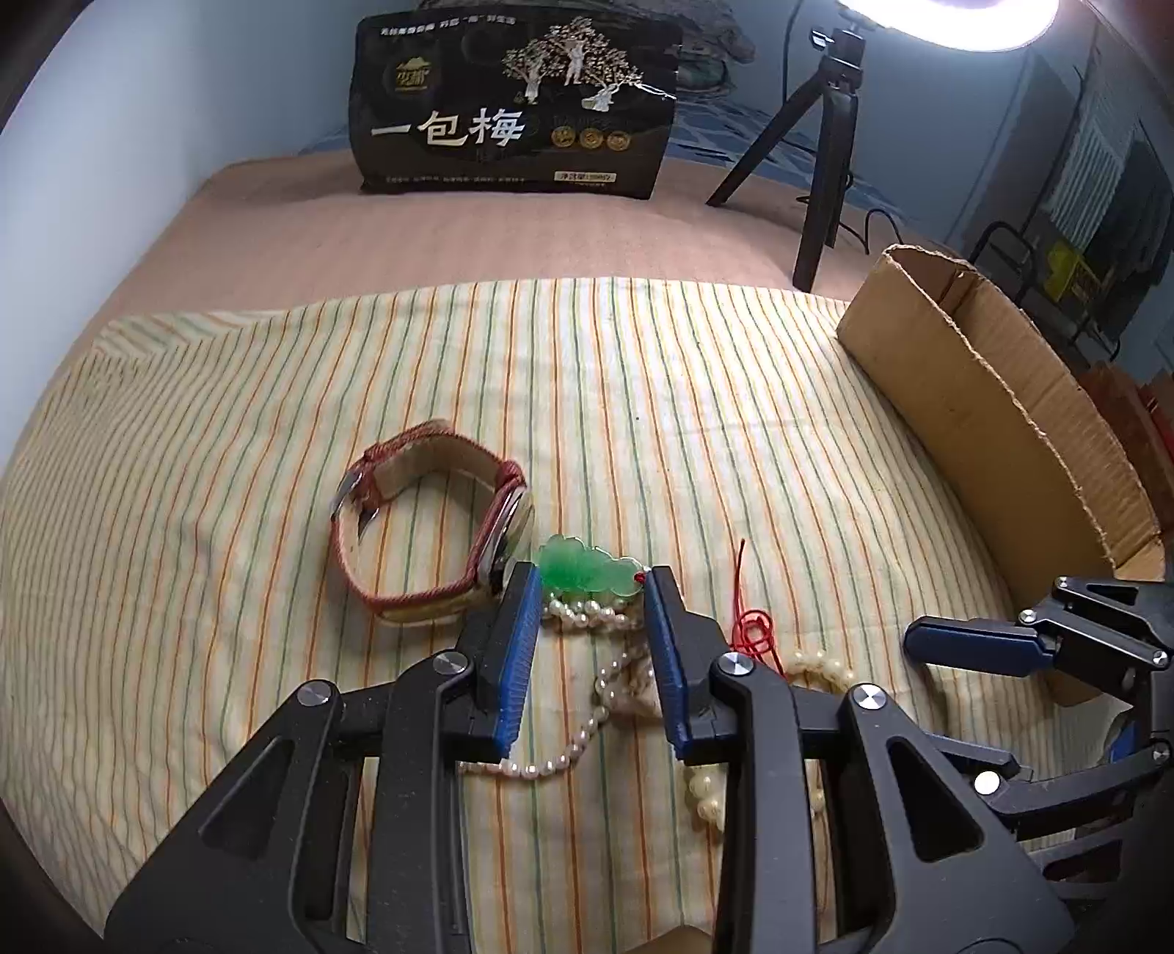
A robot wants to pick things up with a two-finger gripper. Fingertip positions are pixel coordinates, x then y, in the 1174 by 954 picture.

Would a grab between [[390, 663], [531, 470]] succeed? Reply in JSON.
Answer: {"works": true}

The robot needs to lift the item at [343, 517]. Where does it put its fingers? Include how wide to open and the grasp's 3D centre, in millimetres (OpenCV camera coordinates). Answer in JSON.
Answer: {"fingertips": [[315, 574], [551, 477]], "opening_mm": 80, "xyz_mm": [-46, 18, 128]}

